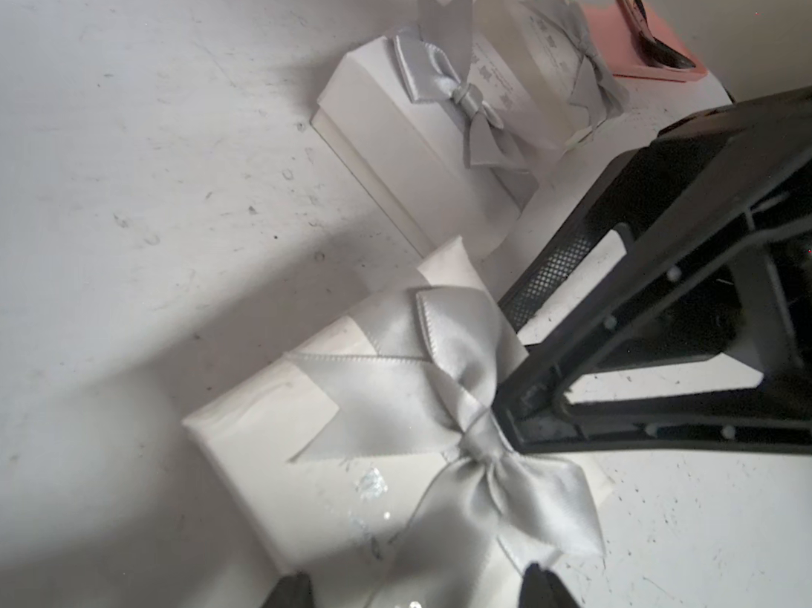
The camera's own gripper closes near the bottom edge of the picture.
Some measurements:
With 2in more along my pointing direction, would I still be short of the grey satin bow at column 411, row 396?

No.

